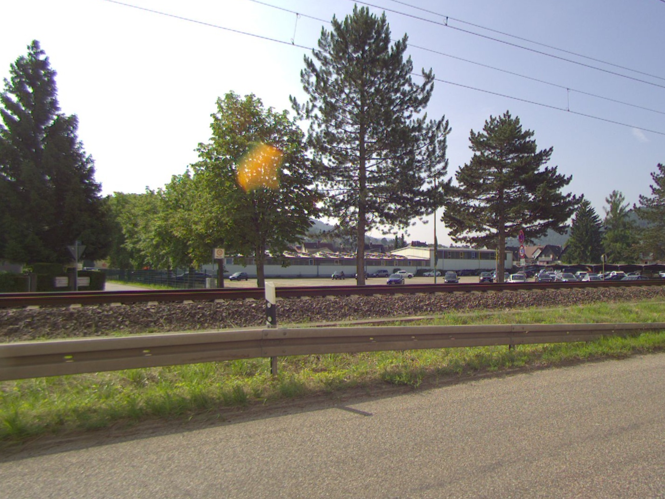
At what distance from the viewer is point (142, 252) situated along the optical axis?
178ft

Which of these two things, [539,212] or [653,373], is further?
[539,212]

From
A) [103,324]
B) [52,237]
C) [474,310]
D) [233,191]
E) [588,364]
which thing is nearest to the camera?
[588,364]

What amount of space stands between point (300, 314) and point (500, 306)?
17.4 feet

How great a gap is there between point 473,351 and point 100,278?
26.0 metres

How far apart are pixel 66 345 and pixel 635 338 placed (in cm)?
935

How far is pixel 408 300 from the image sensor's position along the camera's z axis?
10.8 m

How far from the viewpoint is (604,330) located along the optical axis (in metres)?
8.23

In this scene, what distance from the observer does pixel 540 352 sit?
688cm

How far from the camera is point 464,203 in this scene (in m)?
33.7

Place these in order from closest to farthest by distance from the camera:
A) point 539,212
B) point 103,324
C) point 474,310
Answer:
1. point 103,324
2. point 474,310
3. point 539,212

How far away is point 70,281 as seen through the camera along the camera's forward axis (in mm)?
25476

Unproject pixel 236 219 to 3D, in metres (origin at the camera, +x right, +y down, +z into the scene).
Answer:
(-5.52, -1.65, 27.46)

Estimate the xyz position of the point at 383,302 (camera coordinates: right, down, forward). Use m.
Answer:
(1.18, 1.16, 10.48)

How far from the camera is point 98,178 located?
2779cm

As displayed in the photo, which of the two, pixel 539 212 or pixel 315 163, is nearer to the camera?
pixel 315 163

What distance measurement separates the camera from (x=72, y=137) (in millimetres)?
28131

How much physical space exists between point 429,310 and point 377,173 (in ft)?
53.8

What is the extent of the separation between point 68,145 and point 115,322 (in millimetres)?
24329

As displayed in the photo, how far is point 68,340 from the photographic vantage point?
282 inches

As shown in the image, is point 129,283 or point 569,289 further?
point 129,283

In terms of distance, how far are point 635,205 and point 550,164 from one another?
20856 millimetres

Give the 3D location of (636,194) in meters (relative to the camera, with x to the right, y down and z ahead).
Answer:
(31.81, -5.58, 45.79)
